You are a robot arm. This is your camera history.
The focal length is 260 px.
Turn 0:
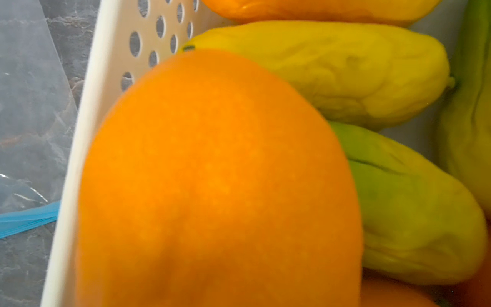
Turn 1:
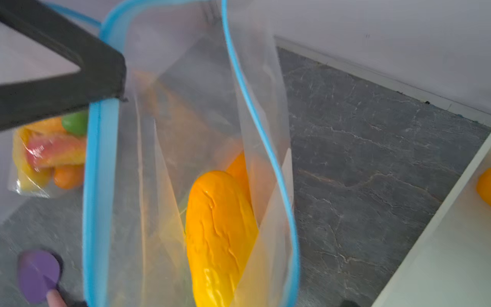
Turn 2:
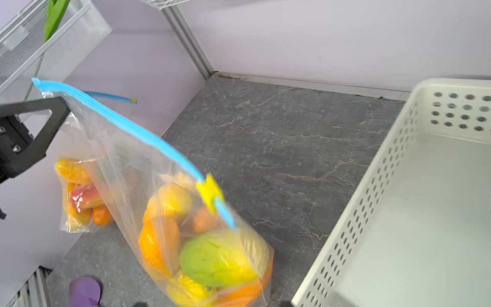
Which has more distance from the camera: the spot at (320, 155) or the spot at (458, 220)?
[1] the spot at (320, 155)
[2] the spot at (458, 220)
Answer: 1
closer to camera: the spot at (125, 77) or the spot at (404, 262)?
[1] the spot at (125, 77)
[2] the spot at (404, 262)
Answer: 2
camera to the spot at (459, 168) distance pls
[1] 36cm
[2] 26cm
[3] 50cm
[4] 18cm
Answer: 1
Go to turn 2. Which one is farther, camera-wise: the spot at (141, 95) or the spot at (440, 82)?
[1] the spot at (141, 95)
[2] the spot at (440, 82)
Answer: 1
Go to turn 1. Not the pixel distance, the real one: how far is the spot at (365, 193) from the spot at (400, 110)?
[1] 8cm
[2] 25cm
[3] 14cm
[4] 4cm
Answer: 3
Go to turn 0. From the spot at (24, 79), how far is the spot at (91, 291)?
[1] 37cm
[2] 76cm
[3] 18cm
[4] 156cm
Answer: 3
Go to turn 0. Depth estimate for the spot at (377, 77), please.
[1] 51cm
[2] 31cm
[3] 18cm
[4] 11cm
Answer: 4
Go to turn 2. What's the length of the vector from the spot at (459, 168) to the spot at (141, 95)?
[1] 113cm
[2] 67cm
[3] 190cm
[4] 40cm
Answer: 2
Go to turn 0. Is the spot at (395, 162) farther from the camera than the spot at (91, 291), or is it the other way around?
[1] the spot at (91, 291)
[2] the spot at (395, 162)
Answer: 2
